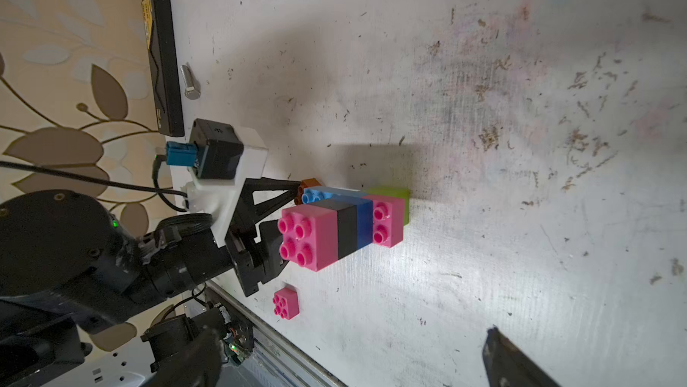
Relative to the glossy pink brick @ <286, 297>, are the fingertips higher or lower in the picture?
Lower.
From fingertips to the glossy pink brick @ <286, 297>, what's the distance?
28.9 cm.
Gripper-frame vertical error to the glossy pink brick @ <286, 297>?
Down: 18.3 cm.
